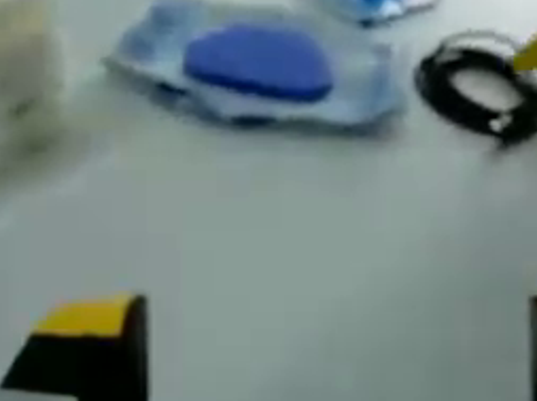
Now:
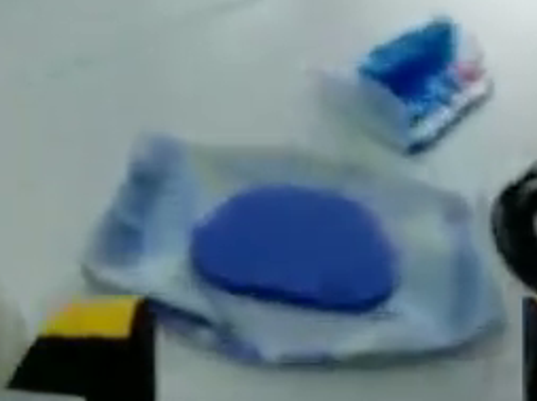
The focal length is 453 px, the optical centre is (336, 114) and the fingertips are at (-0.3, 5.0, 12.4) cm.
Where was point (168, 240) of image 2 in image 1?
[172, 52]
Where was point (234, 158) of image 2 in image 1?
[226, 9]
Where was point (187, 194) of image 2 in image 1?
[189, 26]
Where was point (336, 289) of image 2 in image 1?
[283, 83]
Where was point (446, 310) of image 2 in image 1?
[363, 105]
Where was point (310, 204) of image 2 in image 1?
[275, 37]
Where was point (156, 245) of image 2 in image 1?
[162, 54]
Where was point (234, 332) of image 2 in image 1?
[204, 99]
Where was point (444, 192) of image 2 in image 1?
[377, 43]
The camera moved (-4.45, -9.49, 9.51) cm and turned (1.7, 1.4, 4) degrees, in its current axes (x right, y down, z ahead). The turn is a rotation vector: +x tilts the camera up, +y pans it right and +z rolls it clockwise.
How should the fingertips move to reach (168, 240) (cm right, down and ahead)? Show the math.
In image 1: (172, 52)
Lens distortion: too large to triangulate
Estimated depth ≈ 21.7 cm
Right of the camera ≈ -8.7 cm
Down from the camera ≈ 6.5 cm
From the fingertips = (right, down, depth) - fingertips = (-8.7, 6.5, 21.7) - (-0.3, 5.0, 12.4) = (-8.4, 1.5, 9.3) cm
Between the fingers? no
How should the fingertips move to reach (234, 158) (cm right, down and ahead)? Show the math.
In image 1: (226, 9)
Lens distortion: small
With the camera's turn undone = (226, 9) rotated by (-1.7, -1.4, -4) degrees = (208, 31)
Disparity in y = 31 - 158 = -127 px
Pixels from centre = 31 - 114 = -83 px
Depth = (focal length · move down - pixels from centre · move ahead) / disparity = (453 · (-9.49) - (-83) · 9.51) / (-127) = (-4298.97 - (-789.33)) / (-127) = -3509.64 / (-127) = 27.6 cm
Right of the camera ≈ -6.4 cm
Down from the camera ≈ 2.7 cm
From the fingertips = (right, down, depth) - fingertips = (-6.4, 2.7, 27.6) - (-0.3, 5.0, 12.4) = (-6.1, -2.3, 15.2) cm
Between the fingers? no
